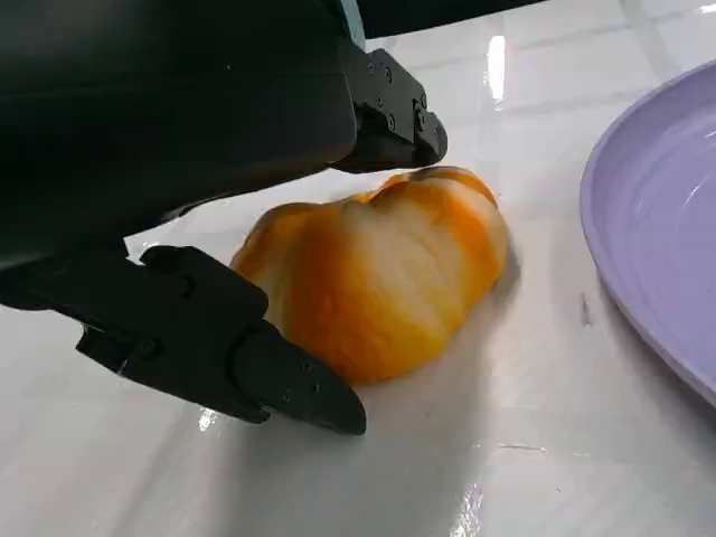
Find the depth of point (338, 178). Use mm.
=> Depth: 253 mm.
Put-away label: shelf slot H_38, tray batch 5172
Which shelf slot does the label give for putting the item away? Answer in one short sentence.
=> The label gives shelf slot H_38.
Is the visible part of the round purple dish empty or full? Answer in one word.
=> Empty
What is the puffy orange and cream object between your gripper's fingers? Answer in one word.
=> Bread
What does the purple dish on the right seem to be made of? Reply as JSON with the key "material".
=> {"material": "plastic"}
